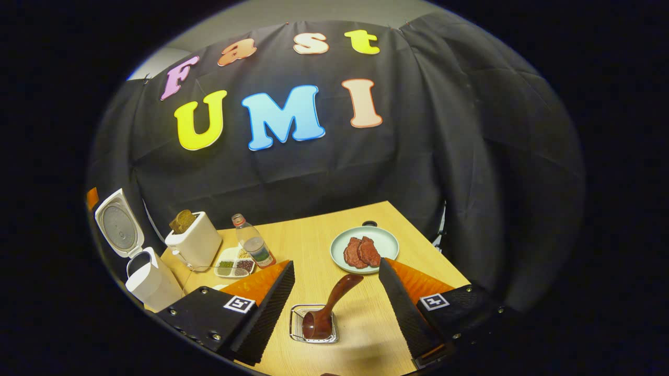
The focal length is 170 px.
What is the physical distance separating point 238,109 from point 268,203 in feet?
1.879

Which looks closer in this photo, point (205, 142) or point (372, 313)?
point (372, 313)

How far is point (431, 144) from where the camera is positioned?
2.494ft

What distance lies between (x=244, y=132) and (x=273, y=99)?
8.95 inches

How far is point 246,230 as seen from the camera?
14.33 inches

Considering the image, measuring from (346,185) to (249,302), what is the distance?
2.618 ft

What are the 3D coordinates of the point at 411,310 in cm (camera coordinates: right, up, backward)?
(4.1, -7.5, -6.3)

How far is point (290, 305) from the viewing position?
1.059 feet

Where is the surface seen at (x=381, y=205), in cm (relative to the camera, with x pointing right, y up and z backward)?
(20.2, -7.3, -74.0)

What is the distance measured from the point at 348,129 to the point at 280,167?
1.267ft

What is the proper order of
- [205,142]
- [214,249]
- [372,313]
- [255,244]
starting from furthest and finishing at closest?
[205,142] > [214,249] > [255,244] > [372,313]

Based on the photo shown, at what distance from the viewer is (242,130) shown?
67.5cm

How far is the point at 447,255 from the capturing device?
742 mm

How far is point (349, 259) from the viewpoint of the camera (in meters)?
0.451

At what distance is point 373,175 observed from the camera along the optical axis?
0.861 metres

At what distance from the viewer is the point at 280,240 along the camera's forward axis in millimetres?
608

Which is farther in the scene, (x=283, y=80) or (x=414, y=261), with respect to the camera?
(x=283, y=80)

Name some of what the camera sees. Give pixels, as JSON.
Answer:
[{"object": "wooden spoon", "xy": [328, 310]}]
